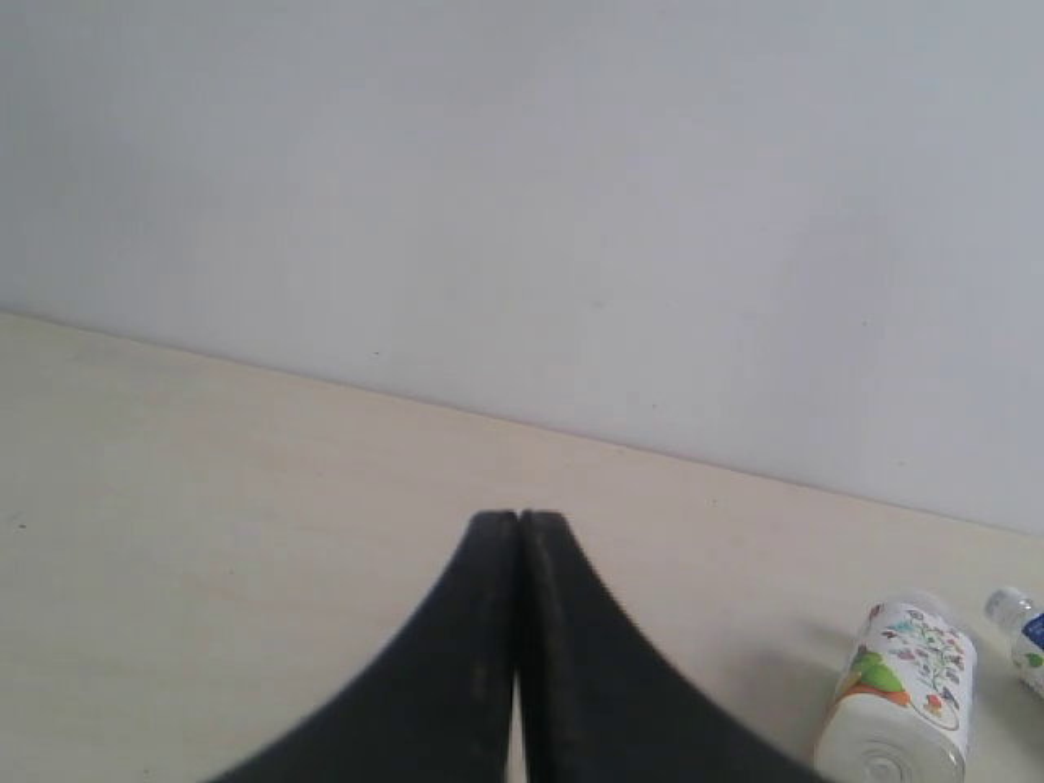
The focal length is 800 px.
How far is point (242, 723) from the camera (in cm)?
35.0
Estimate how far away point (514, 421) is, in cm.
70.4
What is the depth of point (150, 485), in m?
0.489
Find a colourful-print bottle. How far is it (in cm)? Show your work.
Location: (898, 721)
Edges: (839, 683), (971, 696)
Apparent size = sqrt((971 - 839)^2 + (696 - 683)^2) = 133 px
Physical size ≈ 6.7 cm
Distance = focal length * physical size / apparent size = 800 * 6.7 / 133 = 40.3 cm
